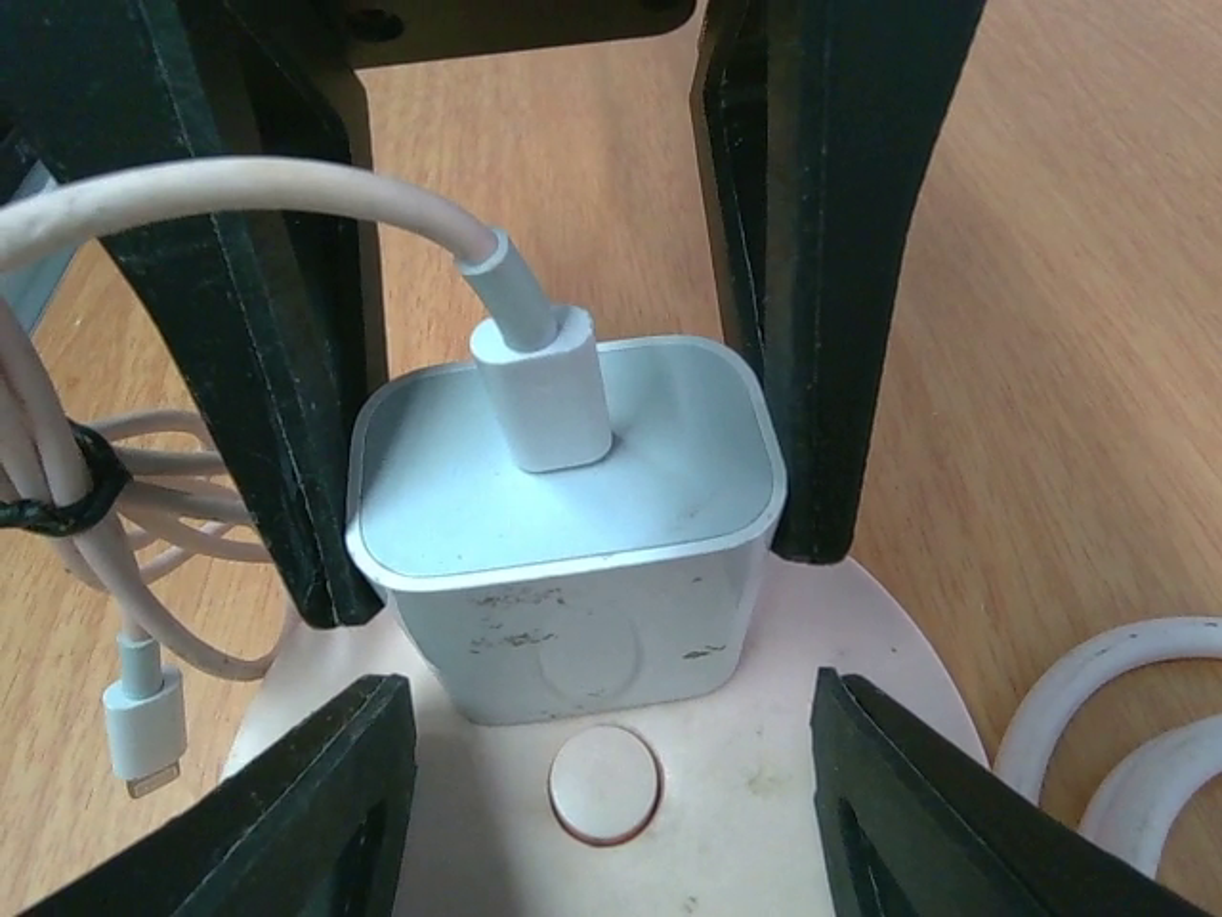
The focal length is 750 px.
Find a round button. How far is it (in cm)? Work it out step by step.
Location: (604, 784)
Edges: (550, 786), (659, 786)
Apparent size = 659 - 550 = 109 px
Physical size: about 1.4 cm
Distance from the camera = focal length * physical size / apparent size = 750 * 1.4 / 109 = 9.6 cm
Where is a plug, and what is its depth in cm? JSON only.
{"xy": [146, 711], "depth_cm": 9.0}
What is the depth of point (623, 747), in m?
0.098
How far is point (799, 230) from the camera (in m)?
0.062
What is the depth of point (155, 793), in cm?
12.3
